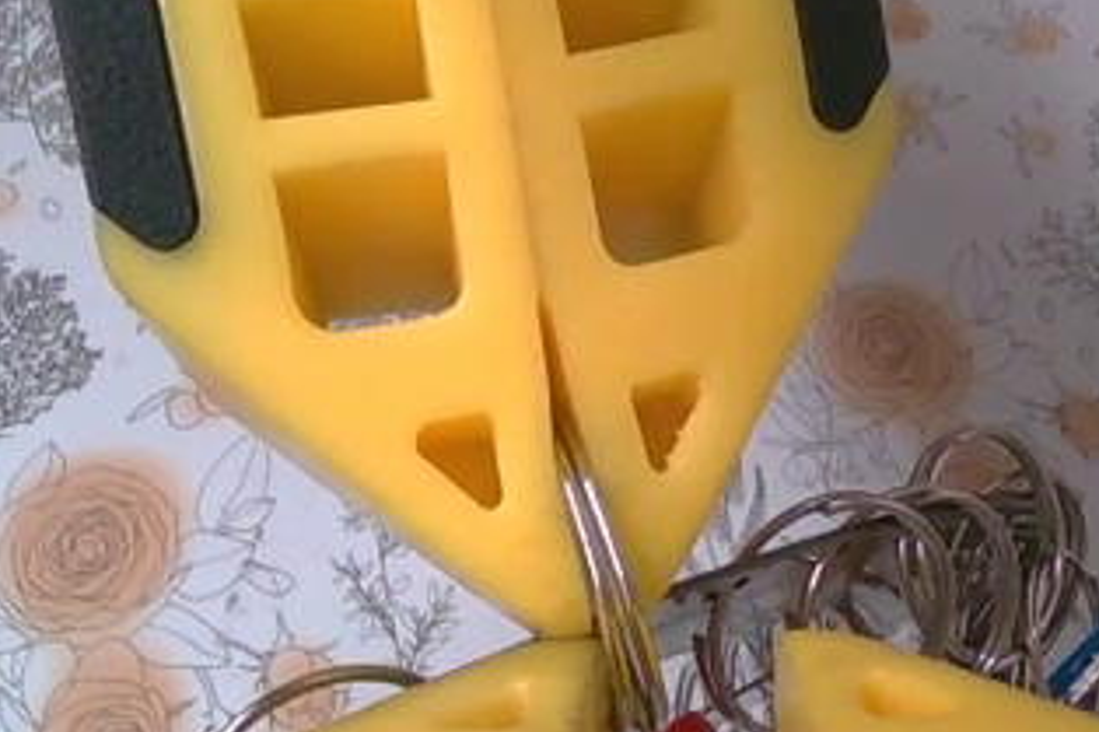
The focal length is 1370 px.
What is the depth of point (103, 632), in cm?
28.6
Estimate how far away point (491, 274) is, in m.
0.085
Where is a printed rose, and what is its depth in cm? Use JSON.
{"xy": [89, 537], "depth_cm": 29.7}
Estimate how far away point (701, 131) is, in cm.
9.3
